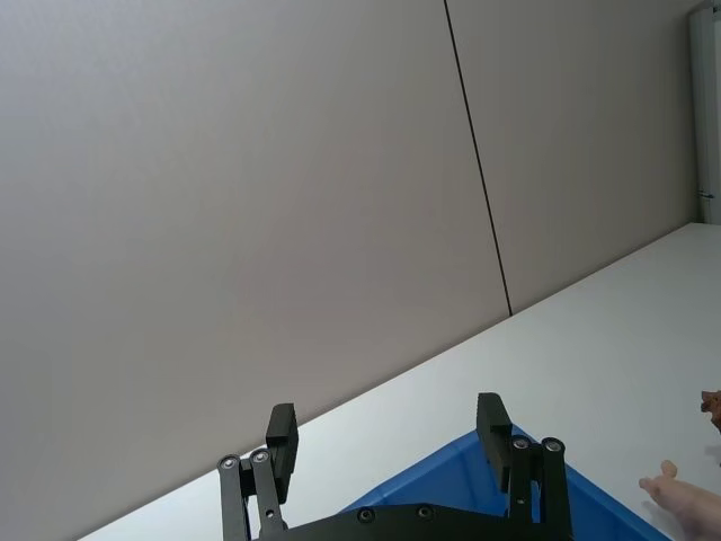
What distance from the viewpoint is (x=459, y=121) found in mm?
589

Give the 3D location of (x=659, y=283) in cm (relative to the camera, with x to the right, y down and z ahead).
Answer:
(44.1, 2.9, 65.4)

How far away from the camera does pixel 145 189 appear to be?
1.509ft

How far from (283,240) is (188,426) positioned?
9.59 inches

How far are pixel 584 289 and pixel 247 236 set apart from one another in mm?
521

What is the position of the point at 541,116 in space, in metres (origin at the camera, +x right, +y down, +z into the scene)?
(0.258, -0.212, 0.637)

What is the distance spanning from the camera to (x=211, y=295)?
50.2 centimetres

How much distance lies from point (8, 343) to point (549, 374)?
58.3cm

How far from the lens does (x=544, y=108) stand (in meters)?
0.64

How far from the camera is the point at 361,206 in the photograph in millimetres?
556

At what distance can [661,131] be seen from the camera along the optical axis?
0.73 m

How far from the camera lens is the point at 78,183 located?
0.43 metres

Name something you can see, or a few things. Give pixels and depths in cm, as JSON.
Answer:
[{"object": "pink doll", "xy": [687, 500], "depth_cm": 30.0}]

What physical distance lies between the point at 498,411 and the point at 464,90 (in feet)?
1.70

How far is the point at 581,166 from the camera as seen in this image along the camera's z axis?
2.238 ft

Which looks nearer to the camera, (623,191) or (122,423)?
(122,423)

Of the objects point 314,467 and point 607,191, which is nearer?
point 314,467

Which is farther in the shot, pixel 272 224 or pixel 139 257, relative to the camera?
pixel 272 224
